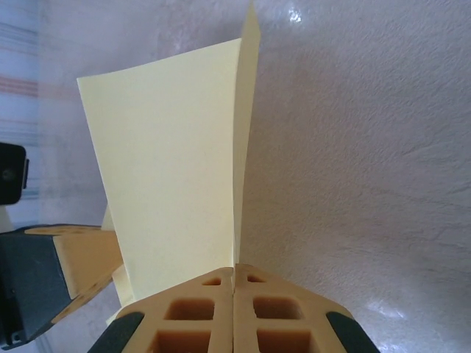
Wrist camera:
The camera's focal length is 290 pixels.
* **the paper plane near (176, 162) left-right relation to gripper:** left
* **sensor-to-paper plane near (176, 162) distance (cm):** 15.8
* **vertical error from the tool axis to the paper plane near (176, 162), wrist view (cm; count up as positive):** 0.8
